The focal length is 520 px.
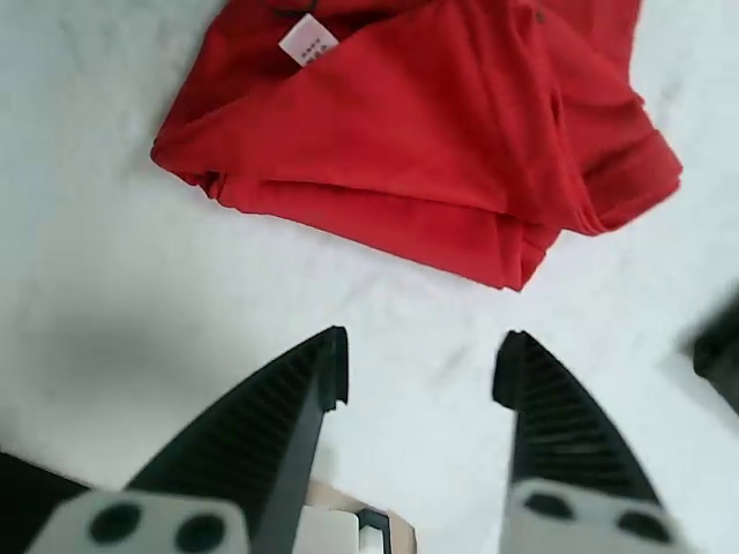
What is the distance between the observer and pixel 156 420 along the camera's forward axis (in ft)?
0.840

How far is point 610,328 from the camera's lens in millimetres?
253

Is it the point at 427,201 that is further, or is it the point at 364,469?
the point at 364,469

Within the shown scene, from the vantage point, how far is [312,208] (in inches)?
8.40

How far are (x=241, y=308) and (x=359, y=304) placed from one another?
5.5 cm

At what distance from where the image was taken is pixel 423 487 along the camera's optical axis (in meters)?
0.269

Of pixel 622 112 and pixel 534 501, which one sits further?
pixel 622 112

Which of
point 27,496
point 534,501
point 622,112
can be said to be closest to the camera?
point 534,501

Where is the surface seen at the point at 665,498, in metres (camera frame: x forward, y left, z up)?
(0.274, -0.150, -0.116)

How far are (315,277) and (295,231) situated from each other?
0.077 ft

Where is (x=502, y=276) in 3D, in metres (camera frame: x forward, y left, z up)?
(0.223, -0.053, 0.000)

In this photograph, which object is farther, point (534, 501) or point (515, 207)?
point (515, 207)

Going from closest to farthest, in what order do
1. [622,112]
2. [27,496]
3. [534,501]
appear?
[534,501]
[622,112]
[27,496]

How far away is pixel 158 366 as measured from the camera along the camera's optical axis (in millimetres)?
250

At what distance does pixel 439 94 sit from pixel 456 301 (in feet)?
0.321

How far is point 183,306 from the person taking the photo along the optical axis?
0.244m

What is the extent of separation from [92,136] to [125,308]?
0.256ft

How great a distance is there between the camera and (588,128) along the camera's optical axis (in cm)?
20.3

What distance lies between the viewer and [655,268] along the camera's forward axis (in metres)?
0.247

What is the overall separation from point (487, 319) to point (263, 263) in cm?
10.9

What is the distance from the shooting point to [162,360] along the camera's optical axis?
0.250m

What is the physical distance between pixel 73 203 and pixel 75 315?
52 mm

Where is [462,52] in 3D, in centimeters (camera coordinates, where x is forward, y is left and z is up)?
(18.4, -2.9, 7.9)
